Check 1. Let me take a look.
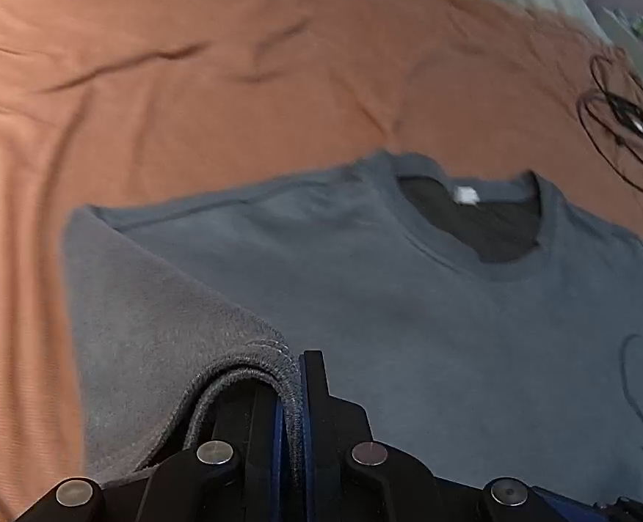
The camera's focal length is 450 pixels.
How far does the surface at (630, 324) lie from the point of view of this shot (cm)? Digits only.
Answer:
32.9
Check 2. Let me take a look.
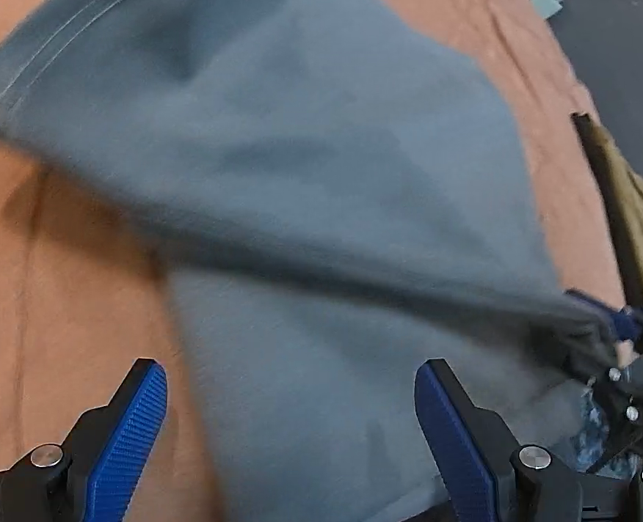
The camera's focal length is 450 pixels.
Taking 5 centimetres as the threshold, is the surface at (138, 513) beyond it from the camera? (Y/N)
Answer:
Y.
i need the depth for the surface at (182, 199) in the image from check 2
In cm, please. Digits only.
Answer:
14.7
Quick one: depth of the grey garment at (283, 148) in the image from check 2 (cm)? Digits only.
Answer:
18.5
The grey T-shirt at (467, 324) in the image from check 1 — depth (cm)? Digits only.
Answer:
28.7
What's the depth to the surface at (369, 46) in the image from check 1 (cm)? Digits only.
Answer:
43.5
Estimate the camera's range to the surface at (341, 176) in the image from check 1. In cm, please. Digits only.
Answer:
32.8
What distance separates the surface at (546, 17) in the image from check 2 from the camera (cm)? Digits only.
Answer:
142.8
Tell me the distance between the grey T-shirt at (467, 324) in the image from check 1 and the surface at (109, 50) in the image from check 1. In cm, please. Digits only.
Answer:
37.4
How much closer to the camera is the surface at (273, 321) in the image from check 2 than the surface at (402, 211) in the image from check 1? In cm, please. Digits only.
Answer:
15.4
